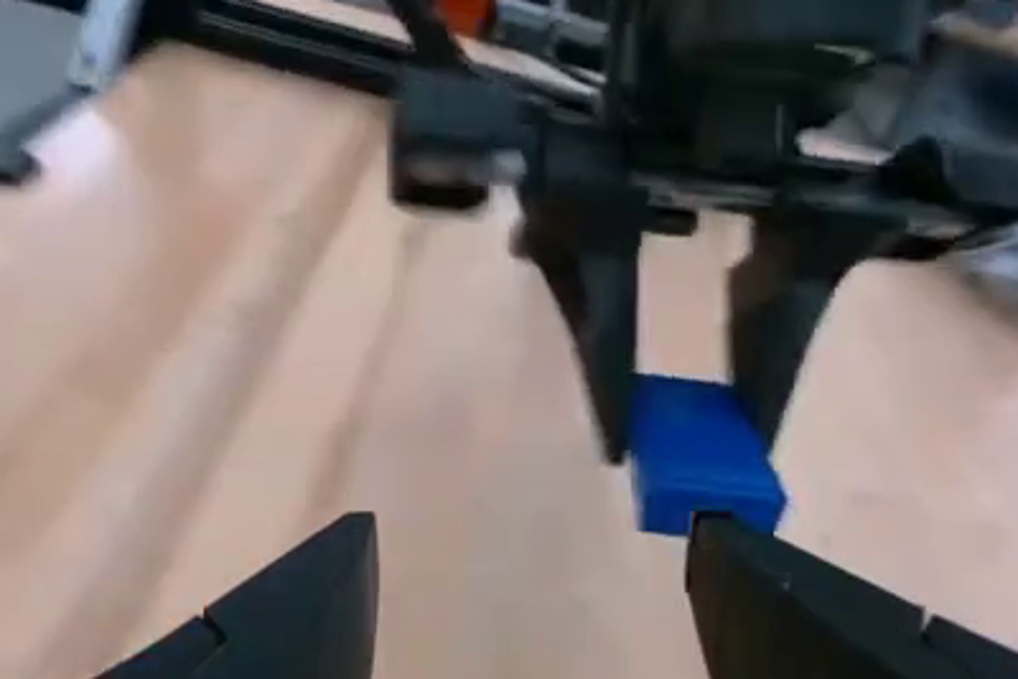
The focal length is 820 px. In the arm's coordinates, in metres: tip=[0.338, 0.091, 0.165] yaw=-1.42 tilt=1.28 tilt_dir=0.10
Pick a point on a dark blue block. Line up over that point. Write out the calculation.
Dark blue block: at (698, 451)
Going straight down, the gripper lands: below the picture
Error right in the picture ≈ 0.063 m
Error up in the picture ≈ 0.090 m
Picture right, in the arm's axes = (cos(yaw), sin(yaw)) = (cos(-1.42), sin(-1.42)) = (0.150, -0.989)
Picture up, in the arm's axes = (-sin(yaw), cos(yaw)) = (0.989, 0.150)
Move = error right · picture right + error up · picture up = 0.063 · (0.150, -0.989) + 0.090 · (0.989, 0.150) = (0.098, -0.049) m
New position = tip + move = (0.338, 0.091) + (0.098, -0.049) = (0.436, 0.042) m
Length of the move = √(0.098² + (-0.049)²) = 0.110 m
Lined up already (within 0.02 m)? 0.110 ≥ 0.02, so no
